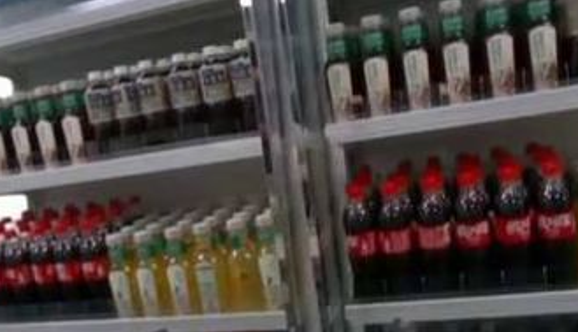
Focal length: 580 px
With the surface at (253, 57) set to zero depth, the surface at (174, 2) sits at 0.21 metres.
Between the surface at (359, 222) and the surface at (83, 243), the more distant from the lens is the surface at (83, 243).
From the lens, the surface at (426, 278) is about 1.11 metres away.
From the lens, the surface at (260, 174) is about 1.51 metres away.
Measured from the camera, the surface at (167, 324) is 1.22 metres away.
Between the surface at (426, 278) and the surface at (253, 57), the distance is 0.52 metres.
